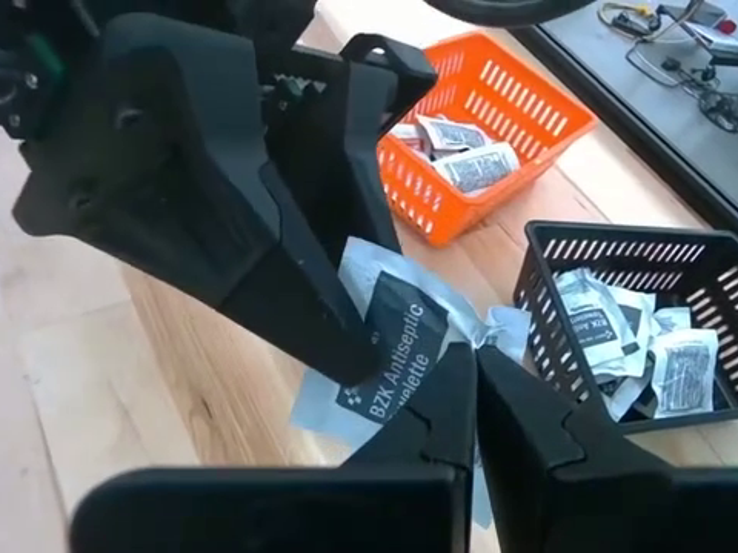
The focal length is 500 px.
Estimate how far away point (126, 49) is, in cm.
8.2
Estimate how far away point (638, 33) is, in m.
2.55
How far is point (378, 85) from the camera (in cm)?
14.6
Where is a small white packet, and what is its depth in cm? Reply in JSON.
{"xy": [601, 329], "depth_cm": 25.4}
